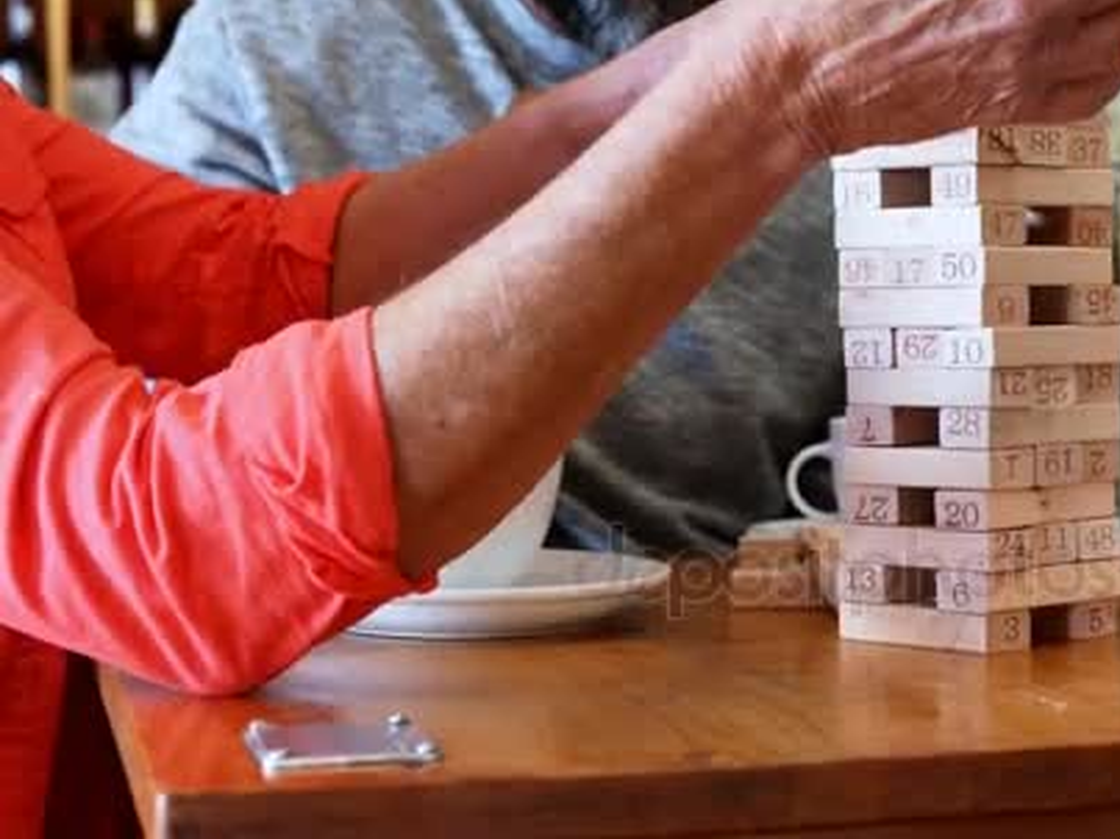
Whats the length of the wooden block tower
Answer in m. A rough figure will do. Number only. 0.2
